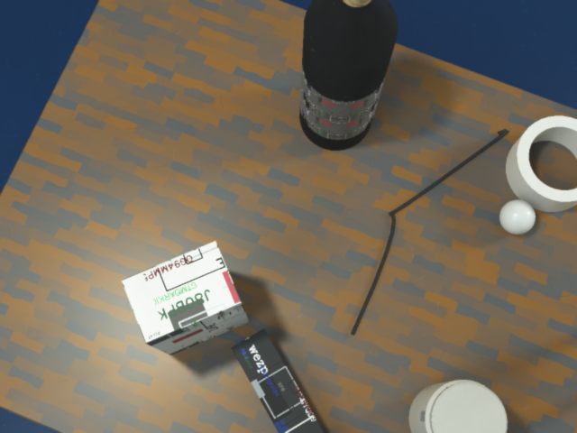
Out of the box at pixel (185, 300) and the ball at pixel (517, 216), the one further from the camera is the ball.
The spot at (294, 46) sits 983 millimeters from the camera.
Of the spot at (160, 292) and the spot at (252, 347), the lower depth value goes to the spot at (160, 292).
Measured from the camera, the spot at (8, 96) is 1705 millimeters away.
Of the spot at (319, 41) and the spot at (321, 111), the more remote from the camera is the spot at (321, 111).
